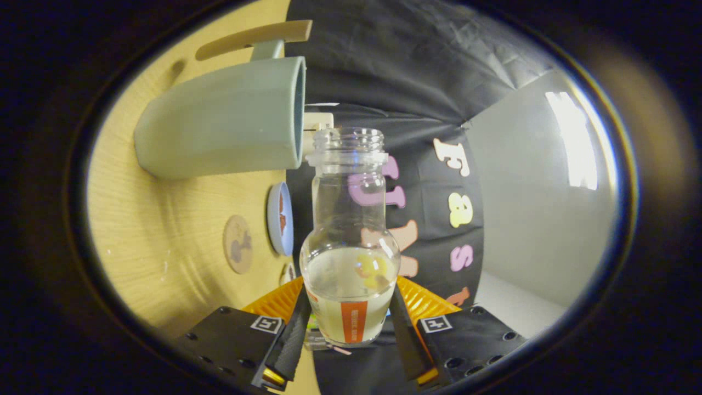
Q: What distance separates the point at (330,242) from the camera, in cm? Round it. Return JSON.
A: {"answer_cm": 9}
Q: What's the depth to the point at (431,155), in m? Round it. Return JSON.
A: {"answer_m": 1.10}
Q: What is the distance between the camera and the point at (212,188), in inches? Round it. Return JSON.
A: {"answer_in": 5}
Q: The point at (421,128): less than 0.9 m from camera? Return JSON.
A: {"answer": false}
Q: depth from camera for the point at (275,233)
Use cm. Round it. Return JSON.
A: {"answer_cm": 31}
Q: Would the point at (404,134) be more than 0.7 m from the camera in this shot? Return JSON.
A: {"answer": true}
